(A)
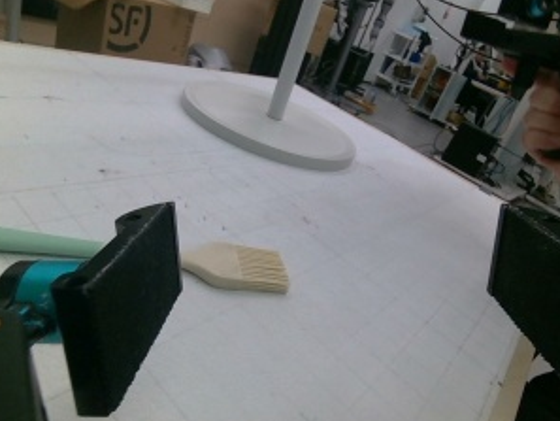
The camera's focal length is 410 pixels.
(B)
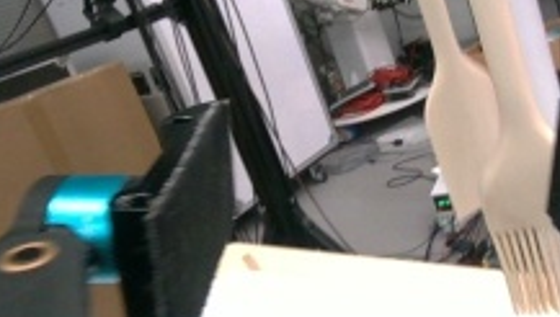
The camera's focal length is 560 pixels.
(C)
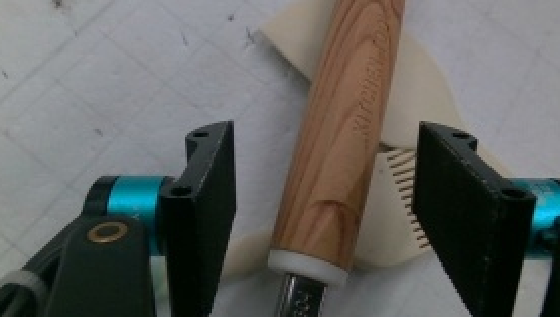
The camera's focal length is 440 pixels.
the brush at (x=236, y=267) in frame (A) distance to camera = 22cm.
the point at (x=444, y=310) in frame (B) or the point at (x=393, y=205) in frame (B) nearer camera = The point at (x=444, y=310) in frame (B).
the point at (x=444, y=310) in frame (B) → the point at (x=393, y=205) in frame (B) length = 173cm.
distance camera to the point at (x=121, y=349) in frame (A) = 7cm.
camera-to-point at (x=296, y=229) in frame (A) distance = 30cm.
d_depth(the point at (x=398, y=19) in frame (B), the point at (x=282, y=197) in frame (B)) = 176cm.
